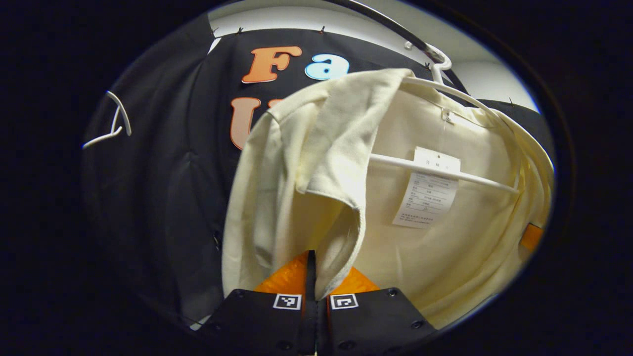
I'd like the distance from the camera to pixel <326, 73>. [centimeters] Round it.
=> 66 centimeters
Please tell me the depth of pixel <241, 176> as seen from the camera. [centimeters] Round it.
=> 16 centimeters
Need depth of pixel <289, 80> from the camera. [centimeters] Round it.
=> 65 centimeters
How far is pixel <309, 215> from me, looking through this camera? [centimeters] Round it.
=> 13 centimeters
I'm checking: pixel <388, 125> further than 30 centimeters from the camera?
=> No
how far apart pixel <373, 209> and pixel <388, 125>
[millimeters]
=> 92 millimeters
